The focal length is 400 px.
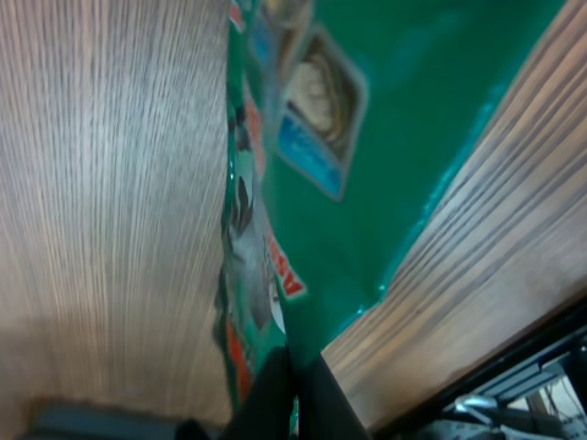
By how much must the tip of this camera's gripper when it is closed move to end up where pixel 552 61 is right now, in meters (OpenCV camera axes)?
(0.114, -0.105, 0.078)

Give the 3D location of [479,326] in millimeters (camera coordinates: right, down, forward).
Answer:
(159, 91, 335)

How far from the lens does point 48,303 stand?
320 mm

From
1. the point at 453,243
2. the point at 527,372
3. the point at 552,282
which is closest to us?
the point at 453,243

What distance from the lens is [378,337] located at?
35.1 centimetres

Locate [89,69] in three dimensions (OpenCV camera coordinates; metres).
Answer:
(-0.093, -0.069, 0.180)

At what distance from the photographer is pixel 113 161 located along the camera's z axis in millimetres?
217

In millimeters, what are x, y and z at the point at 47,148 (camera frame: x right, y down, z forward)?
(-132, -38, 211)

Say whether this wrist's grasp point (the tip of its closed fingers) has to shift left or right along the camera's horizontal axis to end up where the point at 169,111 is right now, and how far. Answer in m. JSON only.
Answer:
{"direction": "left", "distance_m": 0.061}

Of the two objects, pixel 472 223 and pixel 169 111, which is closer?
pixel 169 111

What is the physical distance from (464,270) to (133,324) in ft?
0.886

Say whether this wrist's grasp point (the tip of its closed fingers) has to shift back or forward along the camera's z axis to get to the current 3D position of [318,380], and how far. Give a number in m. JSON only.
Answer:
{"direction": "back", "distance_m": 0.022}

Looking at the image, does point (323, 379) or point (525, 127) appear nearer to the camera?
point (323, 379)

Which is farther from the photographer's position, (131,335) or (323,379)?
(131,335)

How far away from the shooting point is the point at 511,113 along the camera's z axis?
19.1 centimetres

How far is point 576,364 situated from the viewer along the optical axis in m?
0.319

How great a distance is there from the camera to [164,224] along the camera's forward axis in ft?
0.824

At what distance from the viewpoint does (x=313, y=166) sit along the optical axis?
3.18 inches

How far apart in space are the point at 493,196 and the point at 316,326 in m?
0.191

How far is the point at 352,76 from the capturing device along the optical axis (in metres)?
0.071

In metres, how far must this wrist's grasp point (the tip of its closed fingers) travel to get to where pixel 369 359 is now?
0.311

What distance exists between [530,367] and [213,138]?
1.103 feet

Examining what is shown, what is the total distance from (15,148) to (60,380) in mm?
323

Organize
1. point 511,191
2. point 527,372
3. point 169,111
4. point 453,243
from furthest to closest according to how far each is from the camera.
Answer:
point 527,372
point 453,243
point 511,191
point 169,111

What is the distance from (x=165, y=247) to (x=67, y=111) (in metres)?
0.105

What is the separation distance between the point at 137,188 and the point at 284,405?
193 millimetres

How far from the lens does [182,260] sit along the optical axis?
277mm
